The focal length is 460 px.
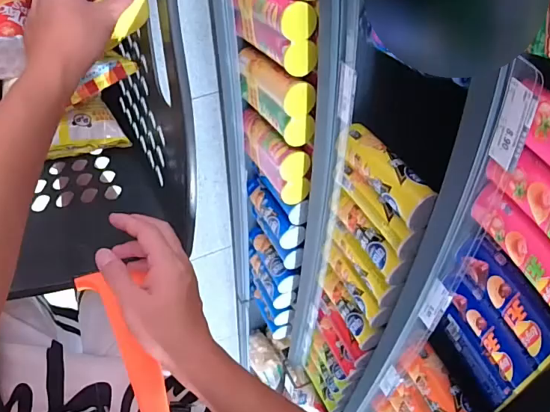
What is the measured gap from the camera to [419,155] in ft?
4.680

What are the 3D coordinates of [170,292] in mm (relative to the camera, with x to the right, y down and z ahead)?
(-89, 74, 385)

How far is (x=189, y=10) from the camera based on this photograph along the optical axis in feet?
3.229

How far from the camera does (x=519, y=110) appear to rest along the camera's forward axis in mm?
428

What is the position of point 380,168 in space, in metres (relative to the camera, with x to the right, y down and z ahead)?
(0.175, -0.061, 0.741)

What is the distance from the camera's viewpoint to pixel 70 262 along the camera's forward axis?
1.589 ft

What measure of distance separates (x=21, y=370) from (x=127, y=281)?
0.251 metres

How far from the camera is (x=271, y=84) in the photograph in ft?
2.869

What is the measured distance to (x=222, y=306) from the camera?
5.951 ft

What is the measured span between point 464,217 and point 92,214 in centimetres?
47.7

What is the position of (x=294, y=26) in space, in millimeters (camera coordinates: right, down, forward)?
(46, -302, 744)

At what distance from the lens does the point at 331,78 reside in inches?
28.81

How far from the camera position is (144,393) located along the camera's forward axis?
1.358ft

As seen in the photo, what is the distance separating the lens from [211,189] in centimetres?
138.6
